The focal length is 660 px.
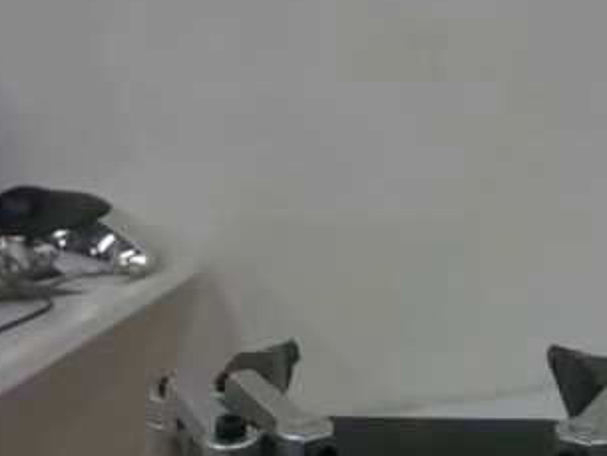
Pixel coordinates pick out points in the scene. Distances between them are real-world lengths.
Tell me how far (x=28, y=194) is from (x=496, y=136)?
19.72 inches

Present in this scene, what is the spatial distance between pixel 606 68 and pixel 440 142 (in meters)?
0.18

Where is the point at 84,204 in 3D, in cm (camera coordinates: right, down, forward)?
(-22.9, -2.7, 73.9)

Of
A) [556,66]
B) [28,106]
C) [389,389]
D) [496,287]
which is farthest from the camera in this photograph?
[28,106]

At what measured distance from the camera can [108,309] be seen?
0.59 metres

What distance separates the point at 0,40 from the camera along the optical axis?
805 mm

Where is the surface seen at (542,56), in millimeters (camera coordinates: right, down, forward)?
(245, -176, 637)

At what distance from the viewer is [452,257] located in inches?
27.41

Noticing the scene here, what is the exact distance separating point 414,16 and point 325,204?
0.730ft

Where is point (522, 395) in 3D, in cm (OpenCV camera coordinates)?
(23.3, 17.8, 67.9)

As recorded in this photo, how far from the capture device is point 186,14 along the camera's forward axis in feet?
2.42

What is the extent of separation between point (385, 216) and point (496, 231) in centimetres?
12.1

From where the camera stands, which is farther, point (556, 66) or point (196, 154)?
point (196, 154)

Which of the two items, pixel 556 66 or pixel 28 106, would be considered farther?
pixel 28 106

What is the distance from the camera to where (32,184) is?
2.701 ft

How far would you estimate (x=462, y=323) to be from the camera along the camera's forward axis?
70.5cm

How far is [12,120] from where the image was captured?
81.8cm

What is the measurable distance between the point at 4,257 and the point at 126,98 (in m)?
0.21

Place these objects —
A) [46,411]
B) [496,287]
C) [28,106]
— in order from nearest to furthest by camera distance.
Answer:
[496,287] < [28,106] < [46,411]

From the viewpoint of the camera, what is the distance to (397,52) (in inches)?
26.72

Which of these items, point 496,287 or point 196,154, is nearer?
point 496,287

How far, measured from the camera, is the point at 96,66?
0.78 metres

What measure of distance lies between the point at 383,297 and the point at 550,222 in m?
0.20
